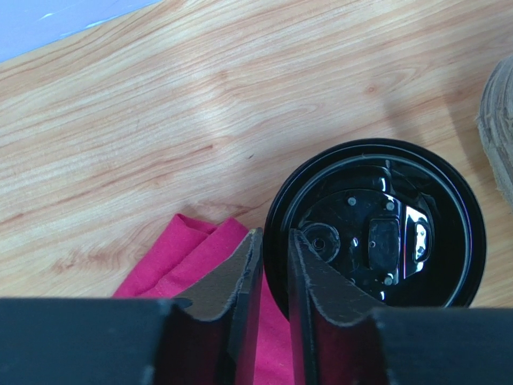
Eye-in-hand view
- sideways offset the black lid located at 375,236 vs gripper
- Right 4.0 cm.
